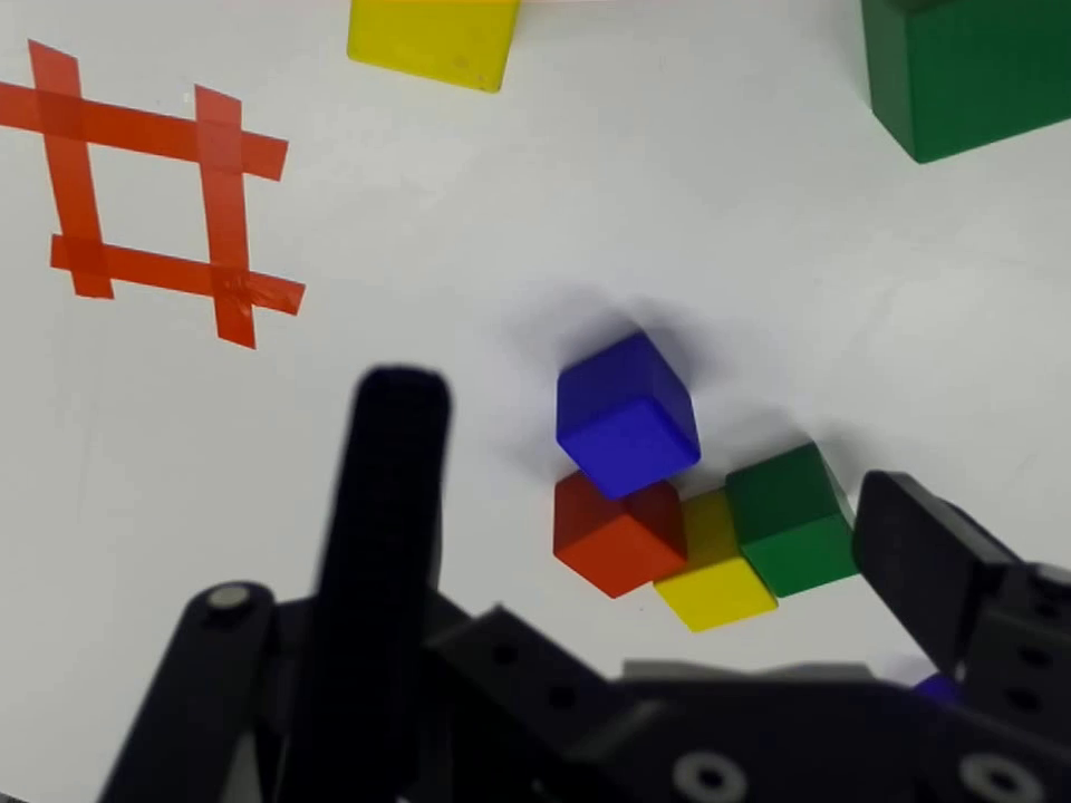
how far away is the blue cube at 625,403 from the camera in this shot I'd estimate 32.8 cm.
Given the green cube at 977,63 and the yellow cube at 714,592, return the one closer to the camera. I'd say the green cube.
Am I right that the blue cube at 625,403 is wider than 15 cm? no
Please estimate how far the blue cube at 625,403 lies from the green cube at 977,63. Close to 16.8 cm.
